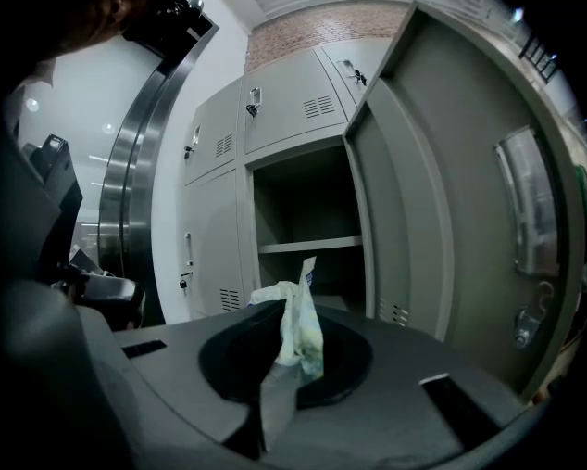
Which of these two is further from the camera: the spot at (405,133), the spot at (406,309)? Answer: spot at (406,309)
I'd like the distance from the camera to the spot at (411,155). Answer in inches. Leave out the unit. Answer: 4
what is distance between the spot at (214,116) and the spot at (418,196)
Answer in inches. Leave out the unit. Answer: 26
Camera-to-spot at (330,264) range in inches? Leave out the unit. Answer: 24
Nearer to camera: the spot at (333,153), or the spot at (418,196)? Answer: spot at (418,196)
What depth does the camera see the spot at (214,116) at in inches? Leave out the unit. Answer: 15
